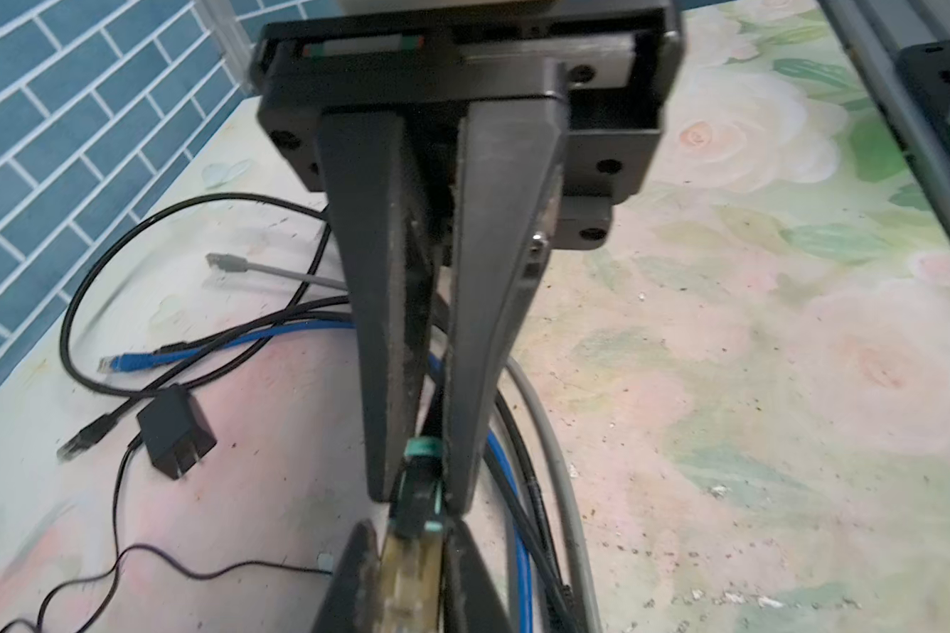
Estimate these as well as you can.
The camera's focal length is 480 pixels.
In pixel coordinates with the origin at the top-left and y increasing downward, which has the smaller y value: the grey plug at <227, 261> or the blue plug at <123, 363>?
The grey plug
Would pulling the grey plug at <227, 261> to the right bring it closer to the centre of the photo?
Yes
